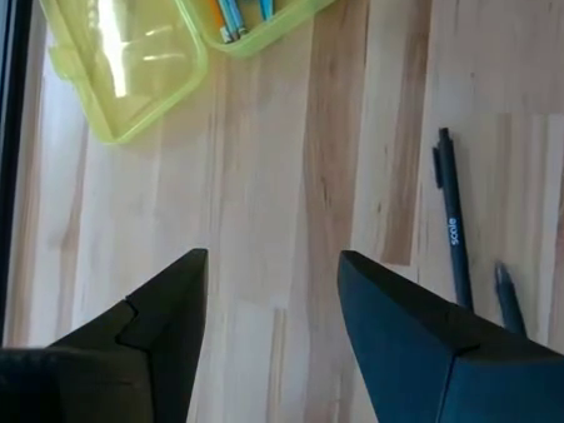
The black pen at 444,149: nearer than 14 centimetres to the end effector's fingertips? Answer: No.
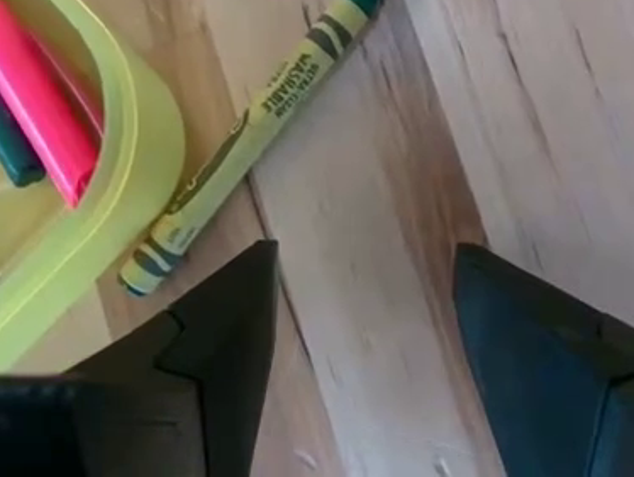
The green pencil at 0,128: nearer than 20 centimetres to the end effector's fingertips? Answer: Yes.
